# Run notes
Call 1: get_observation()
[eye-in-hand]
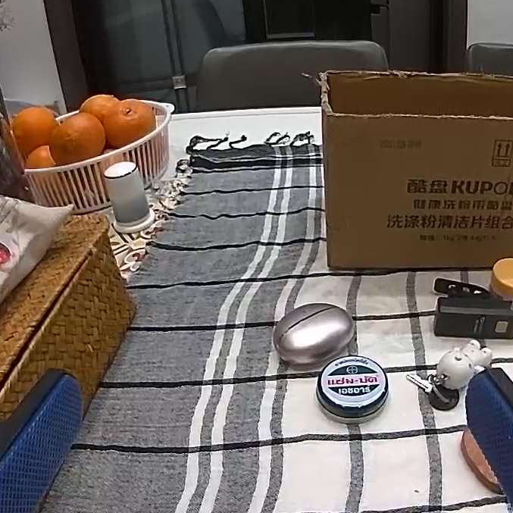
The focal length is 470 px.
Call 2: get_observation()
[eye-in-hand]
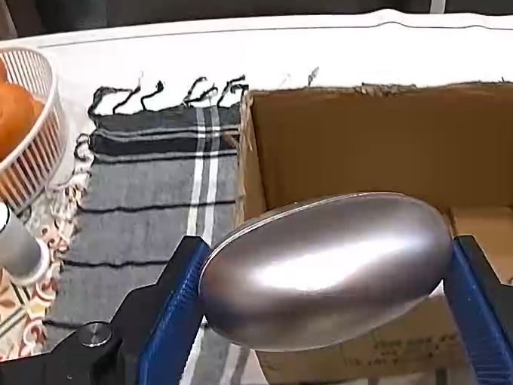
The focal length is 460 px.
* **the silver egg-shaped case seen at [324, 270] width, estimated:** 3.4 centimetres
